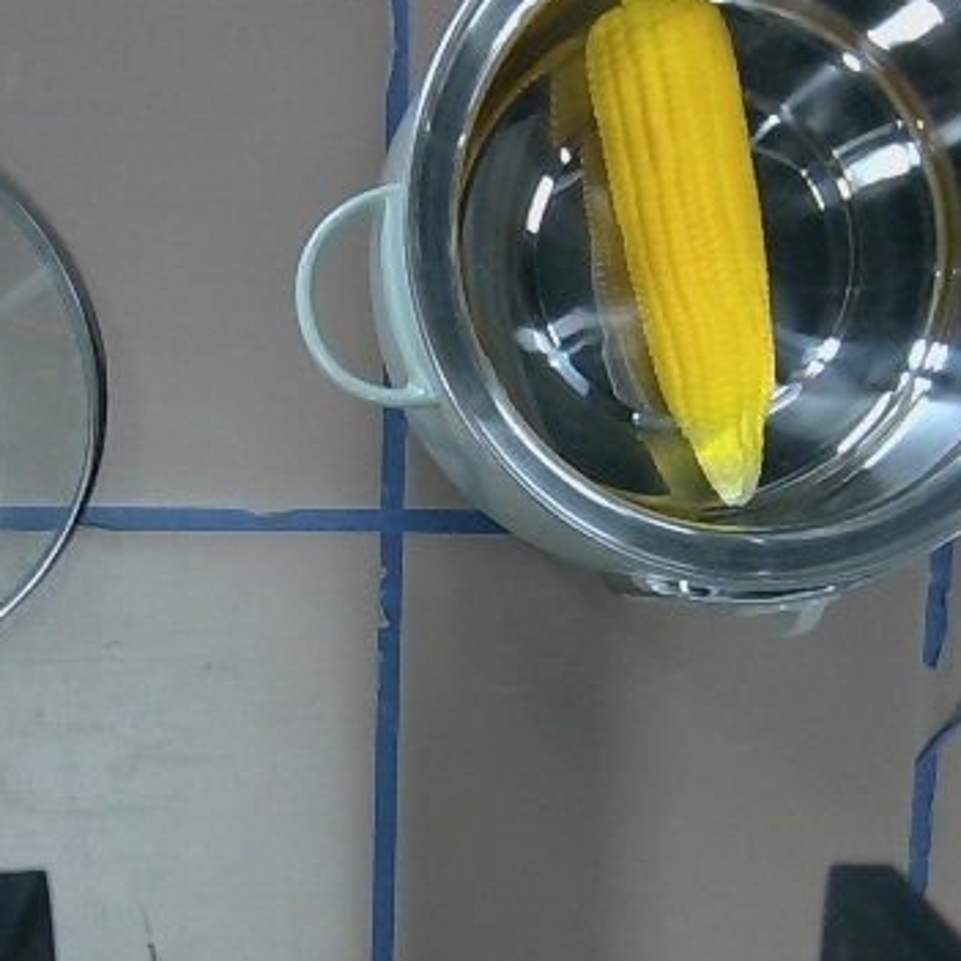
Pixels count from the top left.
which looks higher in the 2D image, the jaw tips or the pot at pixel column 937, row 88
the pot at pixel column 937, row 88
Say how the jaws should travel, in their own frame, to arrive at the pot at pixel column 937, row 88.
19.4 cm right, then 15.3 cm up, then 34.1 cm forward
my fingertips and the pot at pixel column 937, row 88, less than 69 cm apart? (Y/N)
Y
